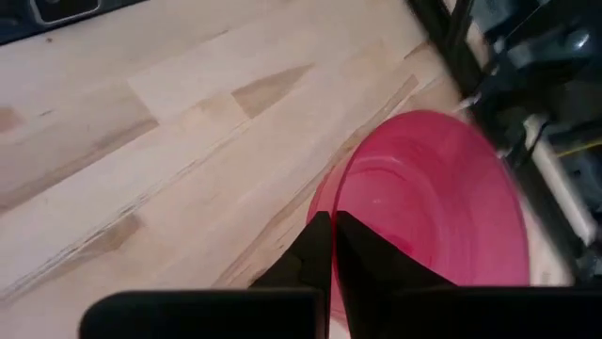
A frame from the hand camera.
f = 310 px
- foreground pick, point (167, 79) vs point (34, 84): point (34, 84)
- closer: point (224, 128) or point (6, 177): point (6, 177)
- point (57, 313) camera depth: 19.2 cm
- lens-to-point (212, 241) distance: 25.0 cm
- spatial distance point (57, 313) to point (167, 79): 18.2 cm
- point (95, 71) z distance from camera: 22.6 cm
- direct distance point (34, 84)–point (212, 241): 16.4 cm
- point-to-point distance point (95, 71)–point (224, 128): 10.3 cm
